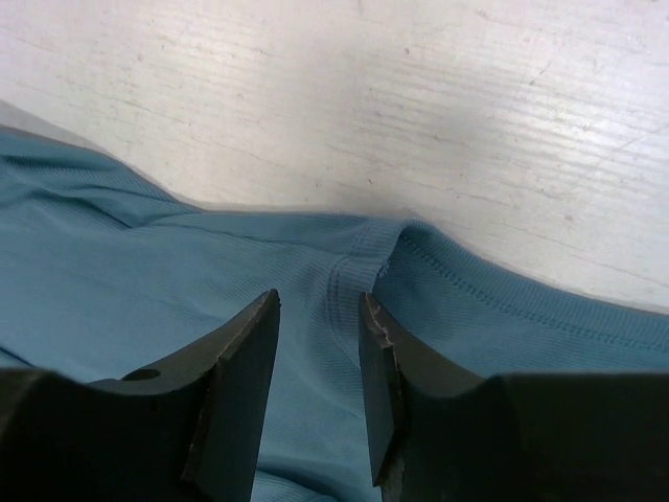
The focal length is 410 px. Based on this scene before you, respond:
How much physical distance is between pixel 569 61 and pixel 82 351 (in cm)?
31.0

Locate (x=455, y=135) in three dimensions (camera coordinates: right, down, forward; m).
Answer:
(0.050, -0.051, 0.169)

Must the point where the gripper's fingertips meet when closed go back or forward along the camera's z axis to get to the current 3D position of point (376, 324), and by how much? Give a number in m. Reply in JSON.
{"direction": "back", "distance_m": 0.041}

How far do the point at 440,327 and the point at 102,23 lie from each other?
0.221 meters

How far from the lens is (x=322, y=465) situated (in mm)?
233

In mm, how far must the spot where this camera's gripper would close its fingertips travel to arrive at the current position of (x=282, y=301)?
56

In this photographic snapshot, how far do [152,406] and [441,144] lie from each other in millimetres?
155

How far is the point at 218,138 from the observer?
19.9cm

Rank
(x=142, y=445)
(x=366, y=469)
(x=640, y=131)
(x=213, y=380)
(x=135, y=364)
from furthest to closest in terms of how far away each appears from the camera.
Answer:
(x=135, y=364) > (x=366, y=469) > (x=640, y=131) > (x=213, y=380) > (x=142, y=445)

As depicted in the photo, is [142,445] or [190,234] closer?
[142,445]

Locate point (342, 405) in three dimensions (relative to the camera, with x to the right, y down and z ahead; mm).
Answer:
(4, 77, 213)

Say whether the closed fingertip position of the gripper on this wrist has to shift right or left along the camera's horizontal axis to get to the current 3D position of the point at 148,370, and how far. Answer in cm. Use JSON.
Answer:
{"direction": "left", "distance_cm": 2.9}

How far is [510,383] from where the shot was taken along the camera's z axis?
0.034 m

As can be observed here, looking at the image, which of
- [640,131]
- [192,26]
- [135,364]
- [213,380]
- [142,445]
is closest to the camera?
[142,445]

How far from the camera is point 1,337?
0.285 m

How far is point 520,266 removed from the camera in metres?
0.177

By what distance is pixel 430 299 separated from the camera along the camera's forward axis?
7.47 inches

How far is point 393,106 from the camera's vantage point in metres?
0.173

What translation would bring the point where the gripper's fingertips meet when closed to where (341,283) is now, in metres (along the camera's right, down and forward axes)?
(0.009, -0.006, 0.020)

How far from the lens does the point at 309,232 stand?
0.194 meters

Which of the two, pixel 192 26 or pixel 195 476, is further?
pixel 192 26

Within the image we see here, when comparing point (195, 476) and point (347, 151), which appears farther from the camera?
point (347, 151)

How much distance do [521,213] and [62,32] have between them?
0.791 ft

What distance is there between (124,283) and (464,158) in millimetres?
198

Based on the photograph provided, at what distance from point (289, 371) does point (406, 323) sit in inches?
2.77

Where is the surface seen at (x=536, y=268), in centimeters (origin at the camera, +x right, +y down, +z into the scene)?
(8.7, 0.5, 17.5)

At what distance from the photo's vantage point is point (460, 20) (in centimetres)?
15.8
